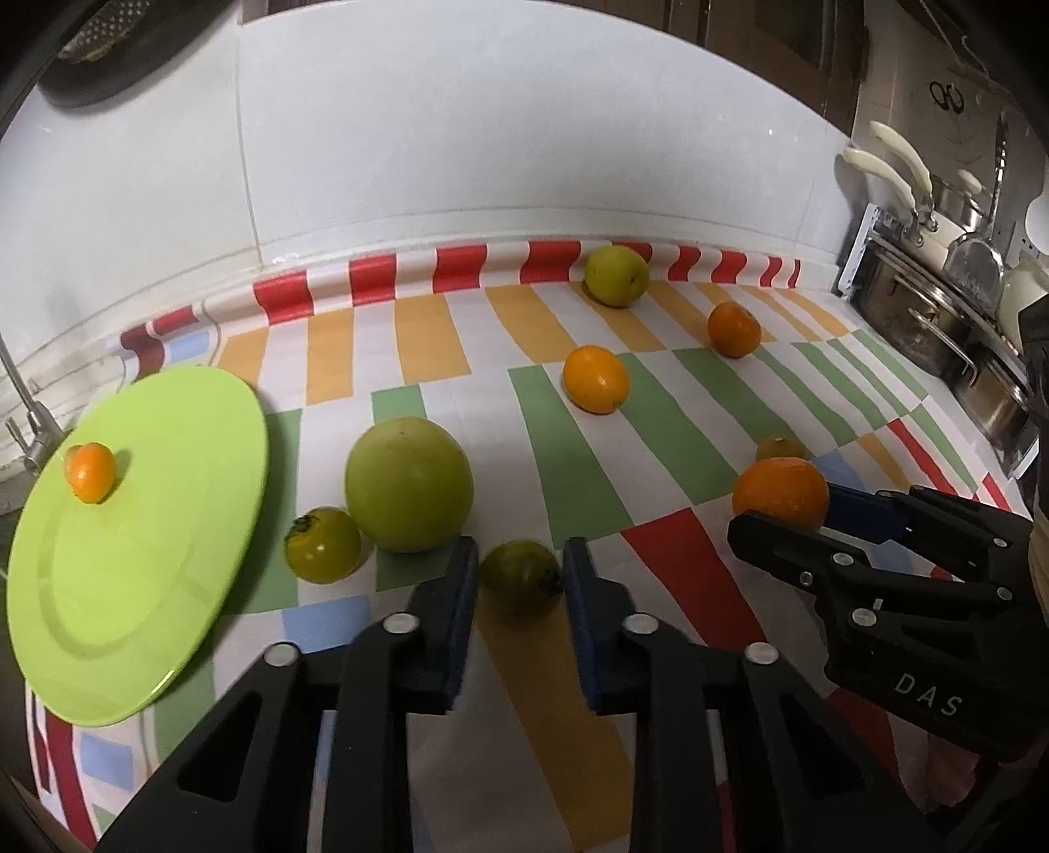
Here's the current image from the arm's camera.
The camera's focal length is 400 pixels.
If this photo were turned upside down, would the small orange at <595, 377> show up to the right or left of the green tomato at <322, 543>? Left
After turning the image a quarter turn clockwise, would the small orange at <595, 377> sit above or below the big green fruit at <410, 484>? Below
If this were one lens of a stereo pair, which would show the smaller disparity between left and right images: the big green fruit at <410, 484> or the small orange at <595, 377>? The small orange
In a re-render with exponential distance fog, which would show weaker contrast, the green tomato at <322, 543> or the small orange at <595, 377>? The small orange
